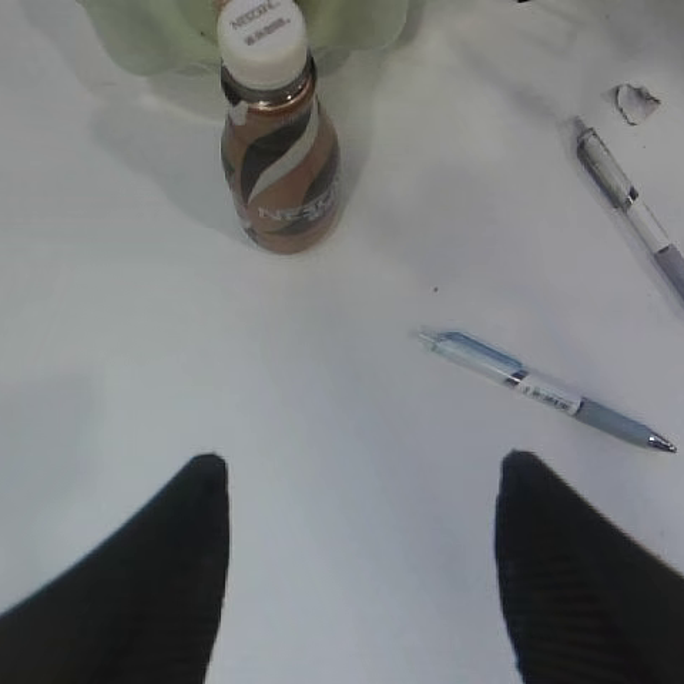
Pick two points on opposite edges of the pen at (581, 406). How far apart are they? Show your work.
Actual size ≈ 14.6 cm
Edges: (424, 331), (674, 451)
Size in pixels = √((674 - 424)² + (451 - 331)²) = 277 px
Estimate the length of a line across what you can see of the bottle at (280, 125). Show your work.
Actual size ≈ 4.8 cm
Edges: (226, 127), (331, 125)
Size in pixels = √((331 - 226)² + (127 - 125)²) = 105 px
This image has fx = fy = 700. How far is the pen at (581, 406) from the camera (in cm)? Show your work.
Distance from the camera = focal length × actual size / size in pixels = 700 × 14.6 / 277 = 36.9 cm
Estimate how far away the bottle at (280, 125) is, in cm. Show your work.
Distance from the camera = focal length × actual size / size in pixels = 700 × 4.8 / 105 = 32.0 cm
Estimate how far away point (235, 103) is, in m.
0.277
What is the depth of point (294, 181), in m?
0.317
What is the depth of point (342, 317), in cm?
39.2
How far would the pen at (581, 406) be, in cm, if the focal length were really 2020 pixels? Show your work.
Distance from the camera = focal length × actual size / size in pixels = 2020 × 14.6 / 277 = 106.5 cm
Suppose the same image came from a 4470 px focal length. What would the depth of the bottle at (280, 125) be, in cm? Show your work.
Distance from the camera = focal length × actual size / size in pixels = 4470 × 4.8 / 105 = 204.3 cm
